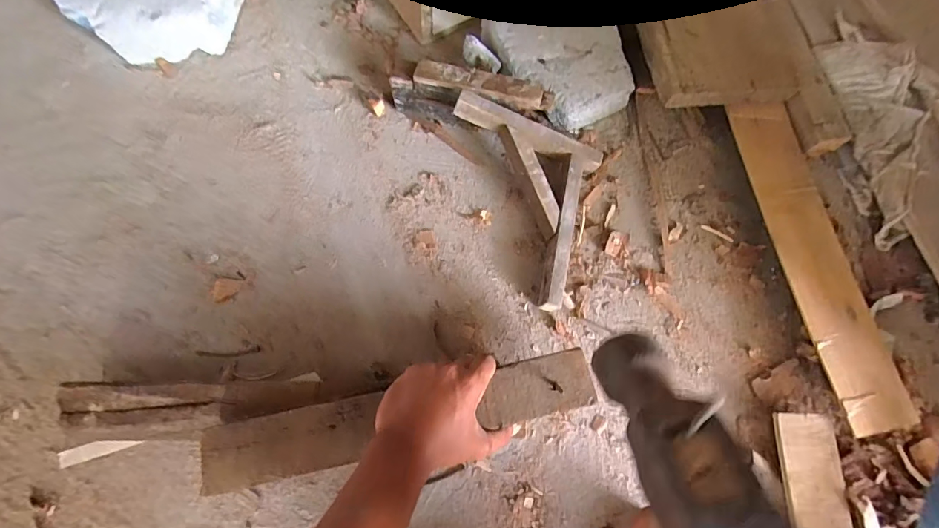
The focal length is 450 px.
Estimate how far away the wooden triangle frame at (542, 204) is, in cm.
55.6
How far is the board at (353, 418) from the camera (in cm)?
42.9
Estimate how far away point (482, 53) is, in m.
0.602
